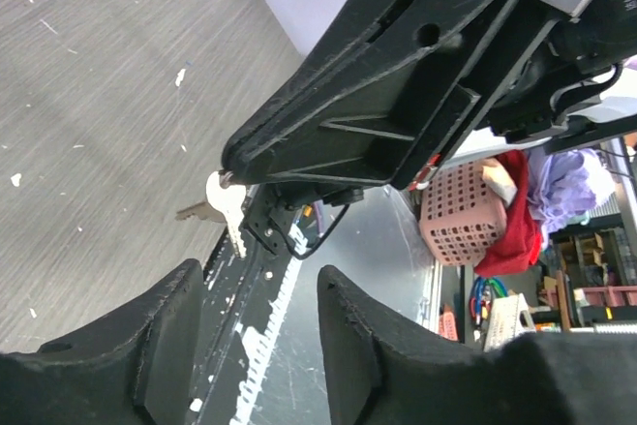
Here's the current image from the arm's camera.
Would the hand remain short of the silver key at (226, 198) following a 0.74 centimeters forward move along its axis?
Yep.
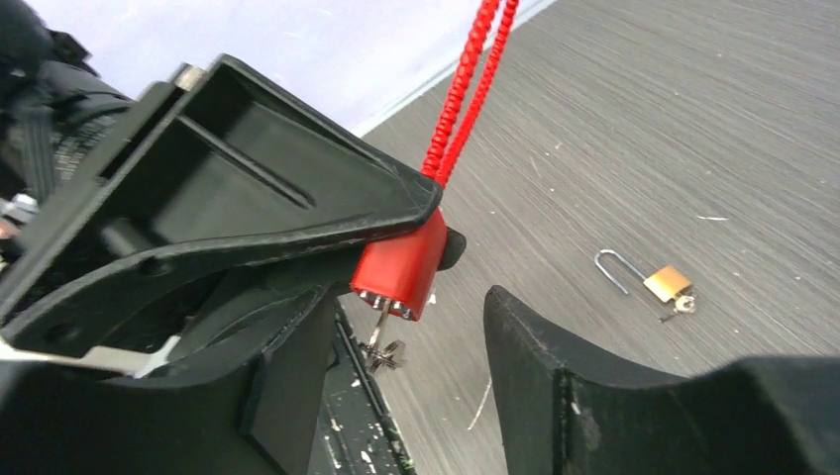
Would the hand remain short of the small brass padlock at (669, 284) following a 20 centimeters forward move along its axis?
Nope.
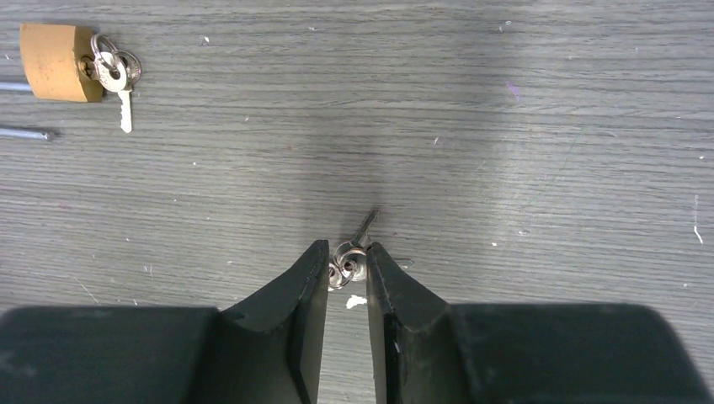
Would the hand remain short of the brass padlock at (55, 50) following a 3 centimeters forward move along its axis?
Yep.
